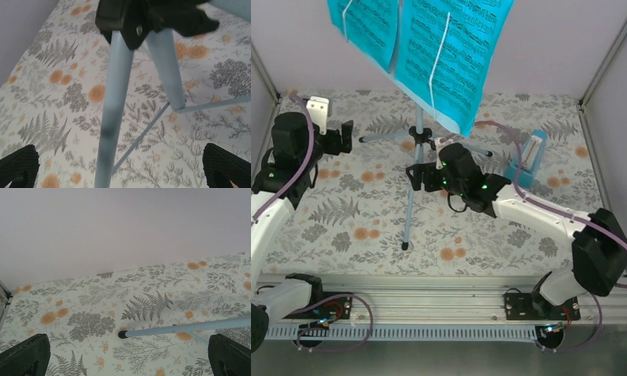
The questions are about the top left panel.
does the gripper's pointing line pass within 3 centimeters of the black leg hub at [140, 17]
no
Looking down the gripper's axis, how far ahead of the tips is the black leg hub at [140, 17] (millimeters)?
around 13 millimeters
